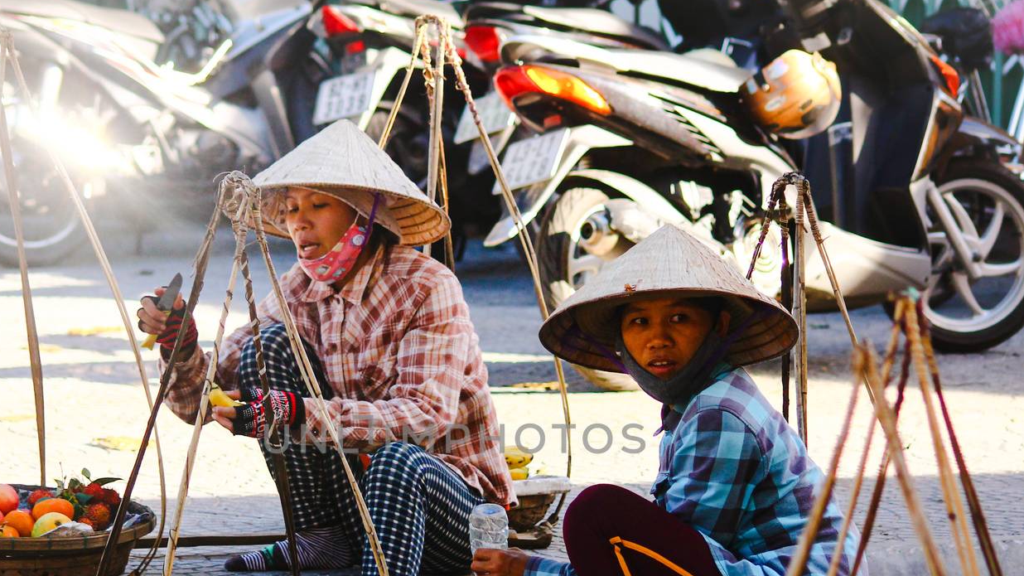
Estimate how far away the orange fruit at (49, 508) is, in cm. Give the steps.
Endpoints: (31, 508), (74, 509)
Physical size ≈ 8.1 cm
Apparent size = √((74 - 31)² + (509 - 508)²) = 43 px
Focal length ≈ 2980 px
Distance from the camera = focal length · physical size / apparent size = 2980 · 8.1 / 43 = 561.3 cm
